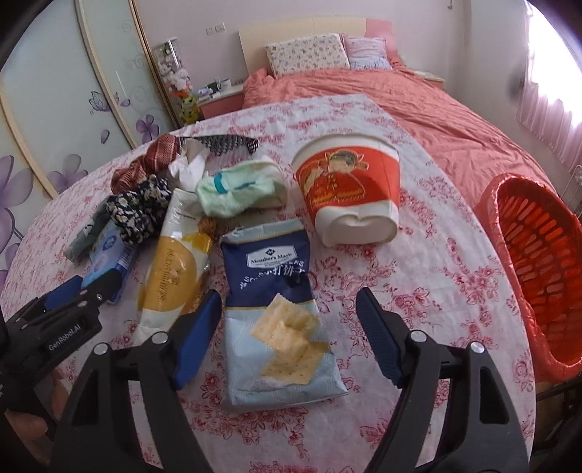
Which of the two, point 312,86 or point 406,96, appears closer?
point 406,96

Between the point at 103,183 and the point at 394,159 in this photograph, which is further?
the point at 103,183

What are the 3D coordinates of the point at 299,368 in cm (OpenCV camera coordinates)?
(0.5, 6.1, 9.2)

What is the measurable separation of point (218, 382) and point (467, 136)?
1139mm

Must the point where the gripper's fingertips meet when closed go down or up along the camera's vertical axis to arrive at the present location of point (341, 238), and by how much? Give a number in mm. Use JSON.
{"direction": "up", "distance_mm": 36}

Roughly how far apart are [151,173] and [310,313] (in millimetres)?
199

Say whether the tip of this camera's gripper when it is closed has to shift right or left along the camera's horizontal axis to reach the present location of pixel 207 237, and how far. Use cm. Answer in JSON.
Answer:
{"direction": "left", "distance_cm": 6.0}

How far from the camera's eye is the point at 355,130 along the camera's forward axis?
0.250 metres

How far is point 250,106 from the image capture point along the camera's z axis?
3.768ft

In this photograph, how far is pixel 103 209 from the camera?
0.636 feet

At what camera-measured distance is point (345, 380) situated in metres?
0.098

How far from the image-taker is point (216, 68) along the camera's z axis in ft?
5.178

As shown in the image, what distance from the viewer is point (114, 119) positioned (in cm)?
102.7

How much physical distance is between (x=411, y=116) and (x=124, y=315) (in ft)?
3.817

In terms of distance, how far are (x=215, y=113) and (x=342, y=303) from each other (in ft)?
6.513

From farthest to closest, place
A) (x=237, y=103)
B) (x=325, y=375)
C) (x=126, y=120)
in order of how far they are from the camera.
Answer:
1. (x=237, y=103)
2. (x=126, y=120)
3. (x=325, y=375)

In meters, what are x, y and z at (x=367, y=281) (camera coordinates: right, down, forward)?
(0.049, 0.027, 0.132)

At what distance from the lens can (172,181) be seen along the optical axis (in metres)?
0.187

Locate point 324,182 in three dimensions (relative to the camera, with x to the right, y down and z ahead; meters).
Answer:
(0.023, -0.037, 0.143)

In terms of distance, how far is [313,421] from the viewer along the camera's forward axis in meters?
0.087

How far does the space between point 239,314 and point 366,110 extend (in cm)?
33.3

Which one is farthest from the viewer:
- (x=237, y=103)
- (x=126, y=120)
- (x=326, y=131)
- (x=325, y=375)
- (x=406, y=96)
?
(x=237, y=103)

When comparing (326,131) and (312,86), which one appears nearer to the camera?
(326,131)

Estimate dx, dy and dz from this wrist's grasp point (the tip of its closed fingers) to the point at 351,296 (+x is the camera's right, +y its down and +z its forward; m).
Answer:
(0.036, -0.001, -0.002)

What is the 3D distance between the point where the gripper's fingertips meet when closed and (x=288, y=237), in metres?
0.038

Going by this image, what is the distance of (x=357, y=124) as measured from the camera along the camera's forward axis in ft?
0.850

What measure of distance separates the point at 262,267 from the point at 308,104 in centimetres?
32.2
